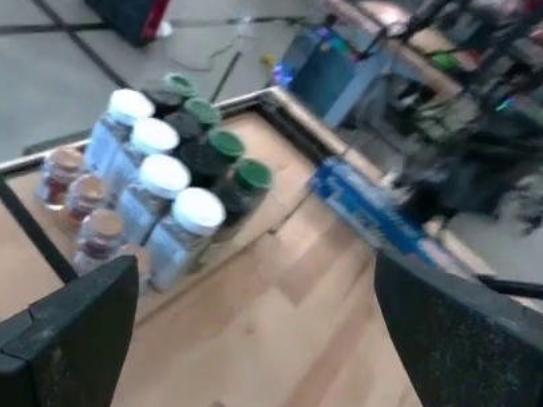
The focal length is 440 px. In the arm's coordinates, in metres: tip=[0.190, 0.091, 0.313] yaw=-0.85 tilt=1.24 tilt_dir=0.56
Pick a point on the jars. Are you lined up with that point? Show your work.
Jars: at (158, 190)
Where the gripper would land, going straight down: below the picture
Offset right in the picture ≈ 0.017 m
Offset up in the picture ≈ 0.230 m
Picture right, in the arm's axes = (cos(yaw), sin(yaw)) = (cos(-0.85), sin(-0.85)) = (0.660, -0.751)
Picture up, in the arm's axes = (-sin(yaw), cos(yaw)) = (0.751, 0.660)
Move = offset right * picture right + offset up * picture up = 0.017 * (0.660, -0.751) + 0.230 * (0.751, 0.660) = (0.184, 0.139) m
Goal = tip + move = (0.190, 0.091) + (0.184, 0.139) = (0.374, 0.230) m
Length of the move = sqrt(0.184^2 + 0.139^2) = 0.231 m
Lined up (within 0.02 m)? 0.231 >= 0.02, so no
